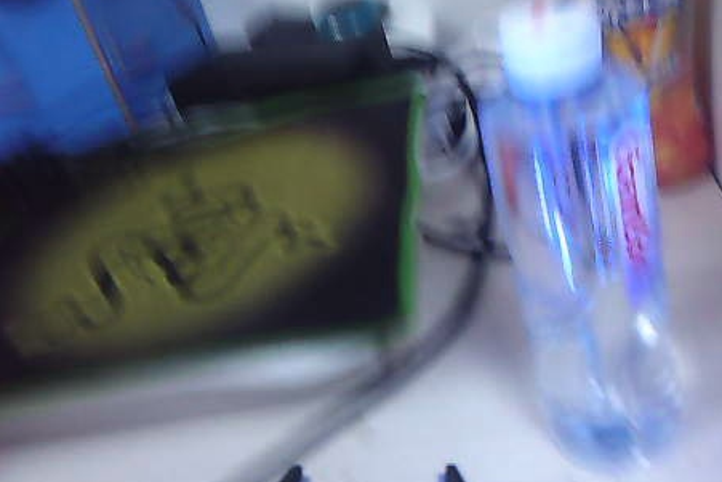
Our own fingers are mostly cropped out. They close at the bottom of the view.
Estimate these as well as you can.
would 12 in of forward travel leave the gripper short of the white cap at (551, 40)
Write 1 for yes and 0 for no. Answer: 0
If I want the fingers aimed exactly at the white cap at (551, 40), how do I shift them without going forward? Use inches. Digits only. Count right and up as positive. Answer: 1.5, 0.1
